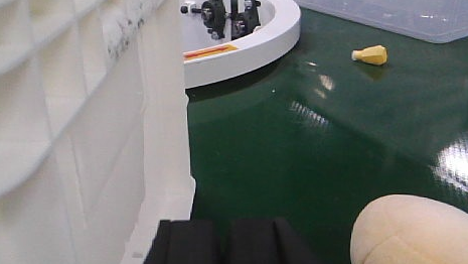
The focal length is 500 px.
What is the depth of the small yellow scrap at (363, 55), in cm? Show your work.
Physical span ≈ 4.6 cm
Opposite edges: (351, 55), (387, 55)
Apparent span = 387 − 351 = 36 px
Distance = focal length × physical span / apparent span = 500 × 4.6 / 36 = 63.9 cm
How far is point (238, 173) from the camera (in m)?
0.431
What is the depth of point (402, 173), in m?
0.421
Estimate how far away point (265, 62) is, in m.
0.664
